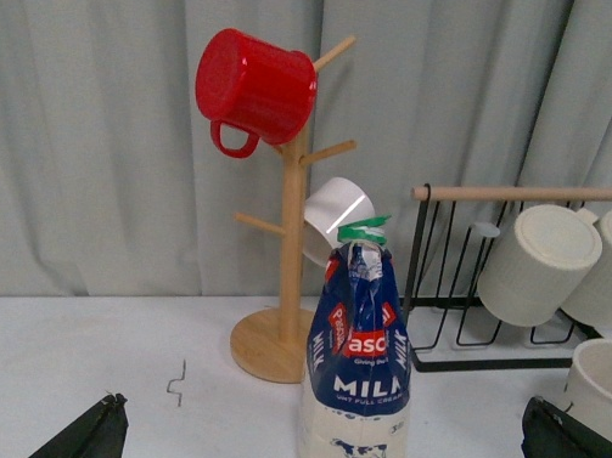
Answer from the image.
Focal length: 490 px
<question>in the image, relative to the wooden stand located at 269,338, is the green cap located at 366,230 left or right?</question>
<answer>right</answer>
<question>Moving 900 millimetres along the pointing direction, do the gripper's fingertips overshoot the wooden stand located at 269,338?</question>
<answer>yes</answer>
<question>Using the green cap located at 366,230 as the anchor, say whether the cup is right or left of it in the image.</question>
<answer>left</answer>
